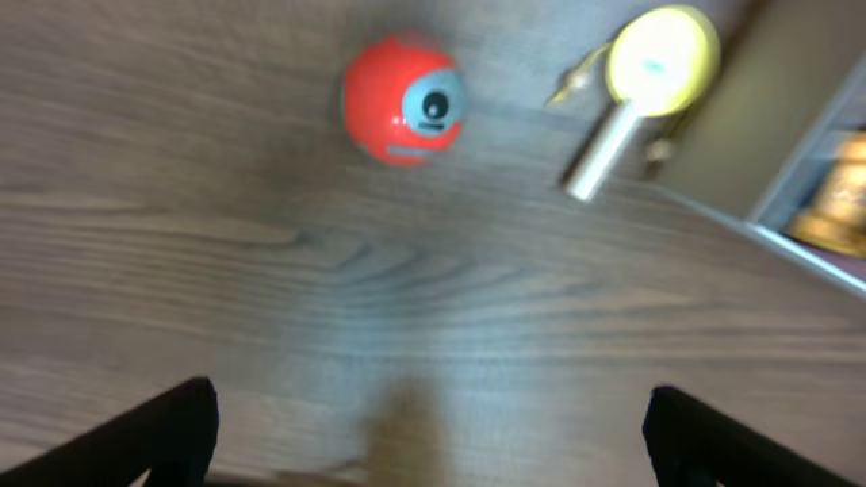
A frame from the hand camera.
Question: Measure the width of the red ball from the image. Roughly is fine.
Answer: approx. 2 inches

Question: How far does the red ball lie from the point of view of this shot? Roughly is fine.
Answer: approx. 7 inches

